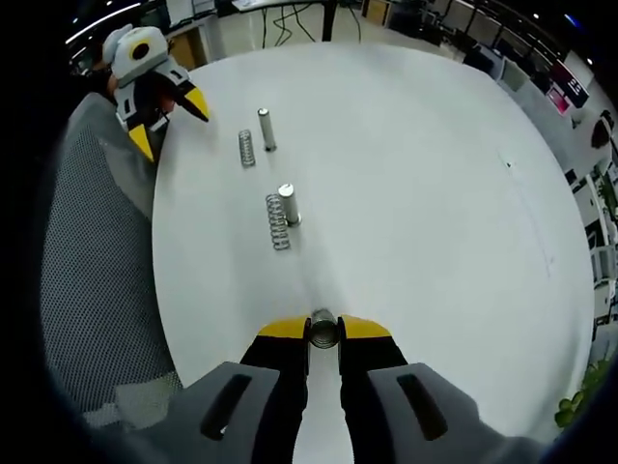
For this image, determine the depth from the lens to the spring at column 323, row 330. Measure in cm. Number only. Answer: 10.8
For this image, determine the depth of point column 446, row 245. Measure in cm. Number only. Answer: 18.9
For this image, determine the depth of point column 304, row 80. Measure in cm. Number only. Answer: 29.0
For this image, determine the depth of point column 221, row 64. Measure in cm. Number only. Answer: 33.6
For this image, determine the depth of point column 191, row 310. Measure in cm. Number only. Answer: 15.8
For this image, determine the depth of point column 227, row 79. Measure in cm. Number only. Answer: 29.9
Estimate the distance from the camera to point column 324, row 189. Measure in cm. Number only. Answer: 20.7
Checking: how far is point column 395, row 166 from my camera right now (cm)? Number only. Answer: 22.3
